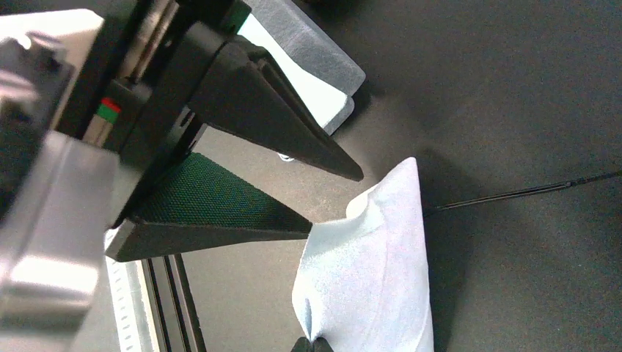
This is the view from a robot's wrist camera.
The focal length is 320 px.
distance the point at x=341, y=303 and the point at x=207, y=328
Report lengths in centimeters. Around 22.4 cm.
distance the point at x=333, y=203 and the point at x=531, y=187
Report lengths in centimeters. Around 12.0 cm.
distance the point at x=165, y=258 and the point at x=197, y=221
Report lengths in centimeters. Around 25.7 cm.
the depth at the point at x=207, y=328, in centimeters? That's 28.7 cm.
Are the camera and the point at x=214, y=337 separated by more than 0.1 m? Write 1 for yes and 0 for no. 1
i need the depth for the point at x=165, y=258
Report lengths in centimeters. Around 33.2 cm.
